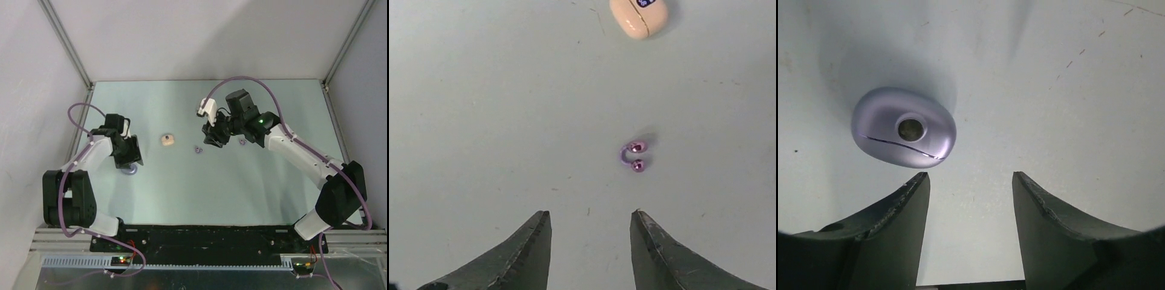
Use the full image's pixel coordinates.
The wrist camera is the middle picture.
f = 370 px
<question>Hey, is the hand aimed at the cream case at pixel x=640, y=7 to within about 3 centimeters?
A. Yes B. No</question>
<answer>B.</answer>
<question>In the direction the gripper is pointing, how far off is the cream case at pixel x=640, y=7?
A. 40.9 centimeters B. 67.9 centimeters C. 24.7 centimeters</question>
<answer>C.</answer>
